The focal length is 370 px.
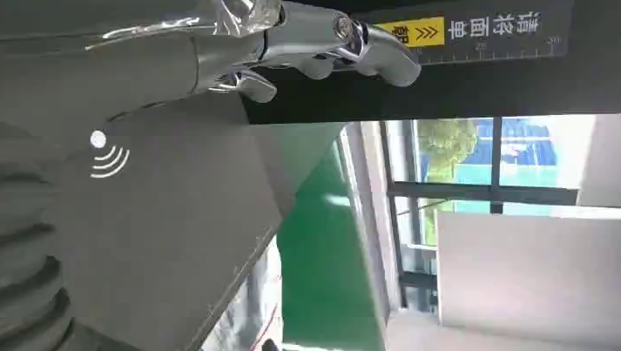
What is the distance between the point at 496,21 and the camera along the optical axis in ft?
0.807

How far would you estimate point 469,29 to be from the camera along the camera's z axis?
25.6 centimetres

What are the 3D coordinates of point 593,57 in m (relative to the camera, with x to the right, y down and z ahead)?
(0.184, -0.077, 0.231)

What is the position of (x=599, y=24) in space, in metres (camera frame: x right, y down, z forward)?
(0.181, -0.094, 0.221)

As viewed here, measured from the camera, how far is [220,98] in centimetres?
36.6

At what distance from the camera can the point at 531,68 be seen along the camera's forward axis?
0.821 feet

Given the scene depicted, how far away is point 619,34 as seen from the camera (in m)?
0.219

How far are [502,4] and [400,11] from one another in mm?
69

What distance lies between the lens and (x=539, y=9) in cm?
23.2

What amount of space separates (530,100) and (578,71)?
34mm

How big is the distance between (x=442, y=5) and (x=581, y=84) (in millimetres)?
108

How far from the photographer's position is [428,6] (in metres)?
0.260

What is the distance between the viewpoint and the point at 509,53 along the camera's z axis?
252 millimetres

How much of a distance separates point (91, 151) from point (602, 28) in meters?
0.335

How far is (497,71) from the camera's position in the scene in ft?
0.858

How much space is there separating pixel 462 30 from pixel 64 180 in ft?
0.921

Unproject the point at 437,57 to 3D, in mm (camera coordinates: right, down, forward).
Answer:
(96, -89, 275)
